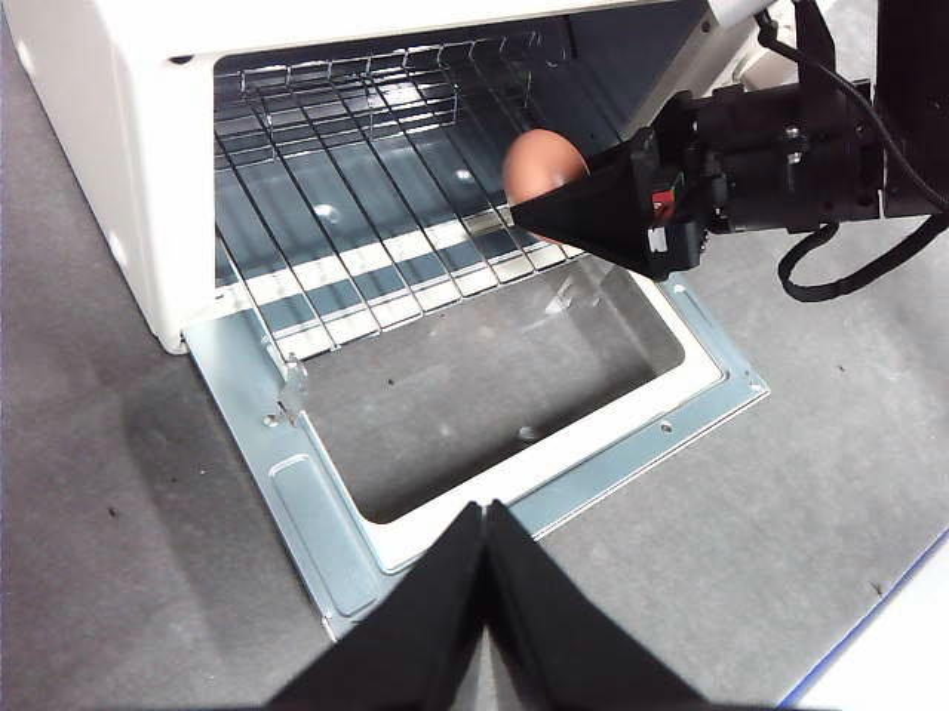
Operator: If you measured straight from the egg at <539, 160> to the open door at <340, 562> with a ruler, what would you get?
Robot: ~22.2 cm
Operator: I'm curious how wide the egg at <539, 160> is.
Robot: ~4.0 cm
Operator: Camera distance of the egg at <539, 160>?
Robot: ~35.2 cm
